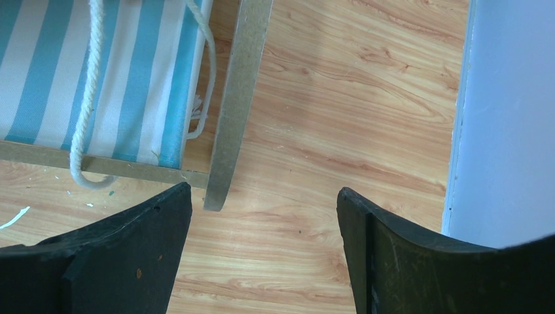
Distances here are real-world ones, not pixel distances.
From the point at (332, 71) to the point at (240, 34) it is 31.4 cm.
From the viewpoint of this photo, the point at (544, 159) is 36.9 cm away.
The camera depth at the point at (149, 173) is 22.1 cm.
